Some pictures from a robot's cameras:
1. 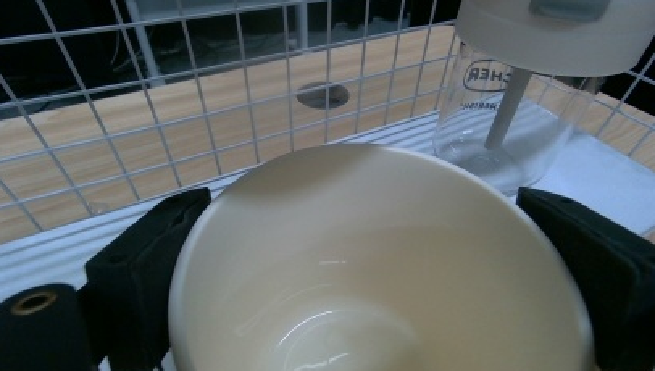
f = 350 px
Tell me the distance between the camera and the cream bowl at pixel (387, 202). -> Approx. 0.107 m
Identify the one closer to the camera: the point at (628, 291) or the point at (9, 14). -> The point at (628, 291)
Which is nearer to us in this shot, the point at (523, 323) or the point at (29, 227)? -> The point at (523, 323)
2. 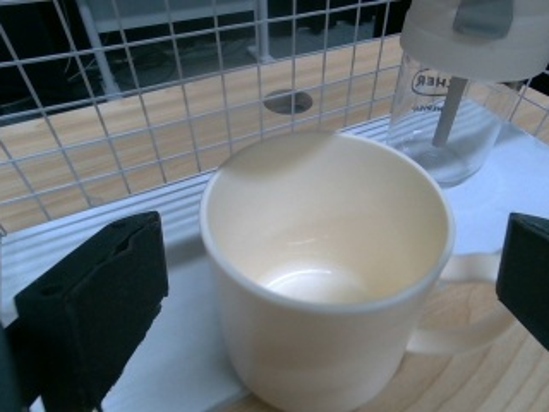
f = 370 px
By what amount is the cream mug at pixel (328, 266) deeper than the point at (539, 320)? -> Approx. 0.123 m
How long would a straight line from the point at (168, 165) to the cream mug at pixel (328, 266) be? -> Approx. 0.163 m
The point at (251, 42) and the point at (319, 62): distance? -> Approx. 1.602 m
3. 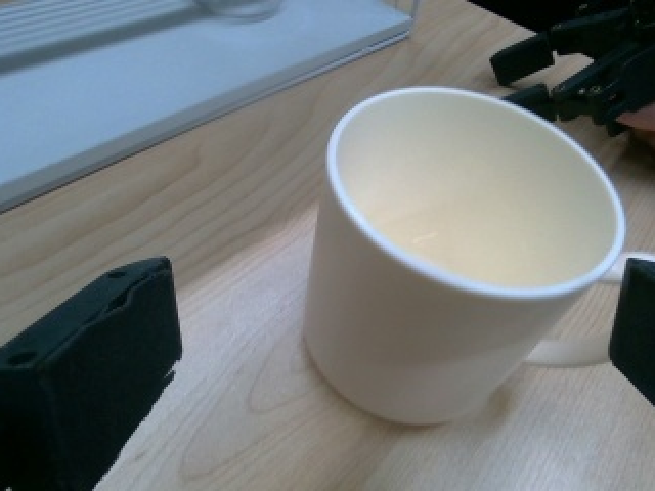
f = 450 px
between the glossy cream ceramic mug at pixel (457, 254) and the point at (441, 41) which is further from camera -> The point at (441, 41)
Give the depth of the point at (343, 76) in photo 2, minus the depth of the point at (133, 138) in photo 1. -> 0.139 m
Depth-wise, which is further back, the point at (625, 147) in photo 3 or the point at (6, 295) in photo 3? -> The point at (625, 147) in photo 3
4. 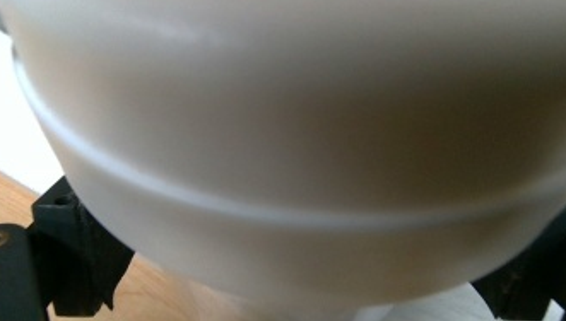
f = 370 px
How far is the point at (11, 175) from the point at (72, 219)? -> Approx. 0.118 m
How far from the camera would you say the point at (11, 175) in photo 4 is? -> Approx. 0.156 m
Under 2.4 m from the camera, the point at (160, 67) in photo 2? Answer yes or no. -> Yes
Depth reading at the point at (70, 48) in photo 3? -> Approx. 0.268 m
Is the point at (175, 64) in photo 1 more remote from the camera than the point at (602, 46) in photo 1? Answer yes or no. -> Yes
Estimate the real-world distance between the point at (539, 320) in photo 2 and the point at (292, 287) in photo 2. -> Approx. 0.131 m
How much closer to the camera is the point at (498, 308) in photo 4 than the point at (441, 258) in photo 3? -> 0.107 m
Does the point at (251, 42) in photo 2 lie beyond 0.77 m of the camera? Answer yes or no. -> Yes
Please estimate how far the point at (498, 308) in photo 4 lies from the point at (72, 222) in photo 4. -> Approx. 0.088 m
